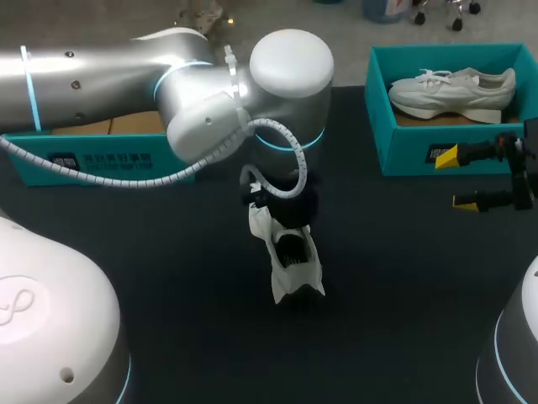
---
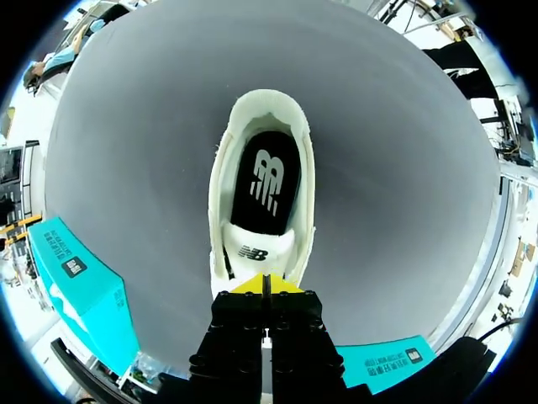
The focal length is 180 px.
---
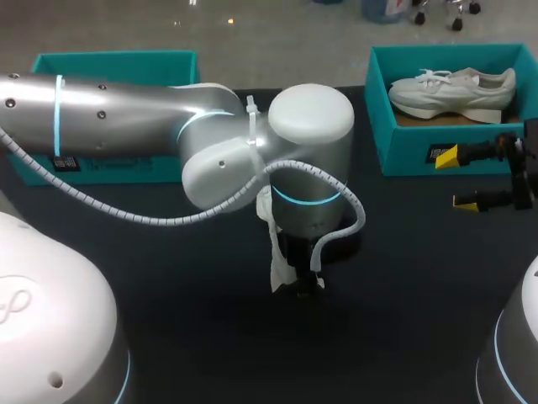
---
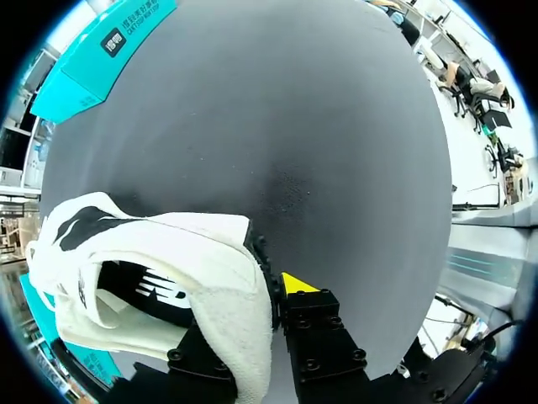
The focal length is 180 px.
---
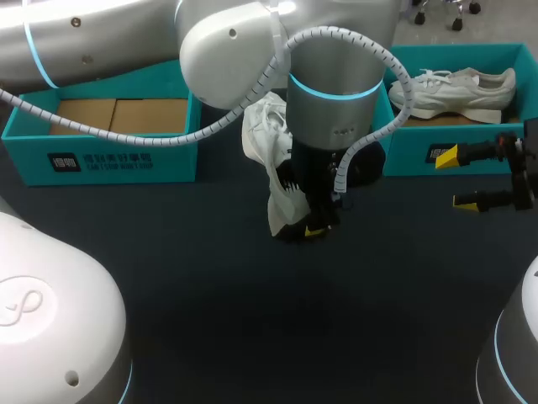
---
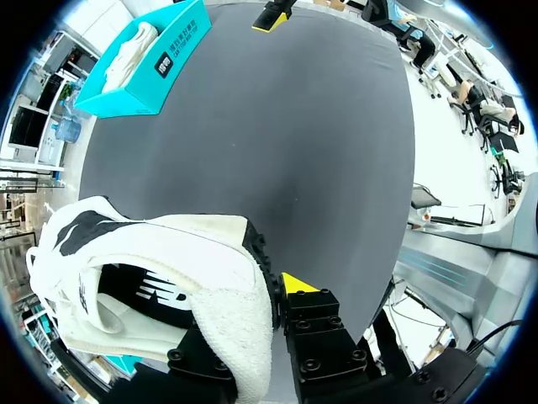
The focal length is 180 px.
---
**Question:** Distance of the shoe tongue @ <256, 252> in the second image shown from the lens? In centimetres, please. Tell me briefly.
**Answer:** About 11.7 cm.

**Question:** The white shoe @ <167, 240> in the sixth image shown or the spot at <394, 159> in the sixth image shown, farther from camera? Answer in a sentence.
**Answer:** That would be the spot at <394, 159> in the sixth image shown.

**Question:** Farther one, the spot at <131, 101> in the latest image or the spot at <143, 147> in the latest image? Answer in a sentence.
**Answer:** My answer is the spot at <143, 147> in the latest image.

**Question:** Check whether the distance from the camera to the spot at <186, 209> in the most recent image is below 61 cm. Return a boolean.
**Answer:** true

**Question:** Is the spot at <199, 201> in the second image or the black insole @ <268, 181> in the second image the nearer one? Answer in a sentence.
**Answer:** That's the black insole @ <268, 181> in the second image.

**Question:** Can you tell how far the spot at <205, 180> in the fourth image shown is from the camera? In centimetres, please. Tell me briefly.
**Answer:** 18.0 cm, roughly.

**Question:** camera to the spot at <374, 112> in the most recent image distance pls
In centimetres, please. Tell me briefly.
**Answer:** About 33.4 cm from the camera.

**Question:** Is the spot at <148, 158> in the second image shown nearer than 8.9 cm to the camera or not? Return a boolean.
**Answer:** false

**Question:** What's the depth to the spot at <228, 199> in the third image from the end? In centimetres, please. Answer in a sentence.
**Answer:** The depth is 18.1 cm.

